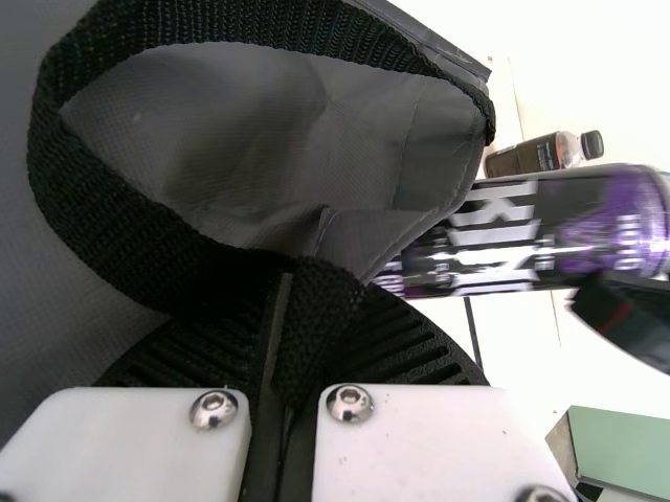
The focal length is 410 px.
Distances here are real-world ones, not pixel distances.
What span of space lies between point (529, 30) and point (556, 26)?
0.053 m

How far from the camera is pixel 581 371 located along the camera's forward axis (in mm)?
780

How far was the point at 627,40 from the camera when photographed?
66.4 centimetres

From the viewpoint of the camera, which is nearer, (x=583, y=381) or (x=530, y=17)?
(x=530, y=17)

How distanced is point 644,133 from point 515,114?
0.696 ft

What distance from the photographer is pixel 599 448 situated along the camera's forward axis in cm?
231.6

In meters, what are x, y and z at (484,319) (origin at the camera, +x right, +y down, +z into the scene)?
(0.227, 0.114, 0.619)

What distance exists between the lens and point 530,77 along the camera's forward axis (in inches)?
30.70

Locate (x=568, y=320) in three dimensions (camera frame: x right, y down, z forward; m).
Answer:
(0.452, 0.147, 0.783)

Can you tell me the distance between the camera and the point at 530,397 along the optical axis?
2.266 ft

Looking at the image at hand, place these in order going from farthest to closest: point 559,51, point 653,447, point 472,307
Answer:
point 653,447, point 559,51, point 472,307

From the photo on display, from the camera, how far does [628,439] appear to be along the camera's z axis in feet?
7.239

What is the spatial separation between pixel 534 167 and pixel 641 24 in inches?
11.98

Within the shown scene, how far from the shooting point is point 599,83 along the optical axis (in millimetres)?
699

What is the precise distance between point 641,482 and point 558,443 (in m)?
0.441

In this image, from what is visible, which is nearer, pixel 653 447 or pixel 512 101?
pixel 512 101

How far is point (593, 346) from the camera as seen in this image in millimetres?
760

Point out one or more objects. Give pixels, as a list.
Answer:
- black strap (136, 247)
